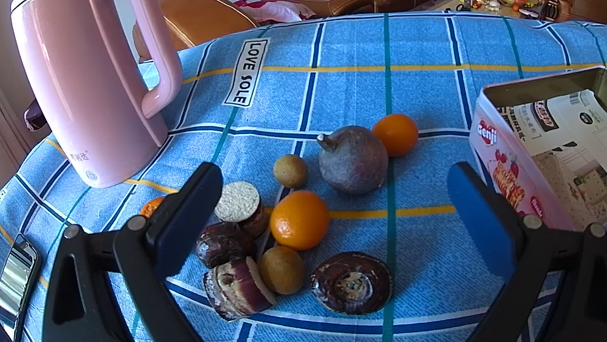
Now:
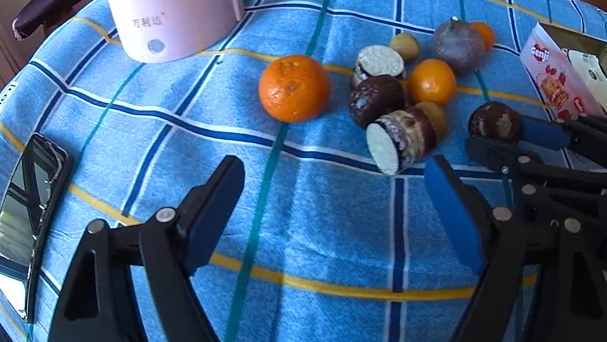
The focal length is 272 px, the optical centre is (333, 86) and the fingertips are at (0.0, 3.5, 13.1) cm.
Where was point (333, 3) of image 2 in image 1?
[238, 120]
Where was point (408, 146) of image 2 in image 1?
[225, 303]
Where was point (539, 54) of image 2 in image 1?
[486, 135]
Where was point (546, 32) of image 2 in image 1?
[491, 103]
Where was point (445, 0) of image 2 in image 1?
[366, 88]
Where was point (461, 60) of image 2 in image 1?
[345, 184]
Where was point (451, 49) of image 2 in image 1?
[331, 172]
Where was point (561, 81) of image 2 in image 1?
[514, 172]
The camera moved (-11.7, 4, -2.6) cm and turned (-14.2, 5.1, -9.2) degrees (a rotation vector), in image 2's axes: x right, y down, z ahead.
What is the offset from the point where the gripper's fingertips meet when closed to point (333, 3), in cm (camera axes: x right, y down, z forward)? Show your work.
Match in image 1: (238, 120)
Lens distortion: small
Corrected for the turn = (238, 120) rotated by (14.2, -5.1, 9.2) degrees = (210, 34)
Disparity in x = 210 − 333 = -123 px
Pixels from centre = 210 − 333 = -123 px
Depth = (focal length × move right − pixels from centre × move ahead) / disparity = (272 × (-11.7) − (-123) × (-2.6)) / (-123) = (-3182.4 − 319.8) / (-123) = -3502.2 / (-123) = 28.5 cm
Right of the camera ≈ 0.0 cm
Down from the camera ≈ -9.0 cm
Offset = (right, down, depth) − fingertips = (0.0, -9.0, 28.5) − (0.0, 3.5, 13.1) = (0.0, -12.5, 15.4) cm
Is that point where the fingertips would close? no
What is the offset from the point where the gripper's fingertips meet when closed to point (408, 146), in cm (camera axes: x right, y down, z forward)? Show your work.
Match in image 1: (225, 303)
Lens distortion: too large to triangulate
Estimated depth ≈ 13.8 cm
Right of the camera ≈ 4.0 cm
Down from the camera ≈ 3.2 cm
Offset = (right, down, depth) − fingertips = (4.0, 3.2, 13.8) − (0.0, 3.5, 13.1) = (4.0, -0.3, 0.7) cm
Is that point where the fingertips would close? maybe
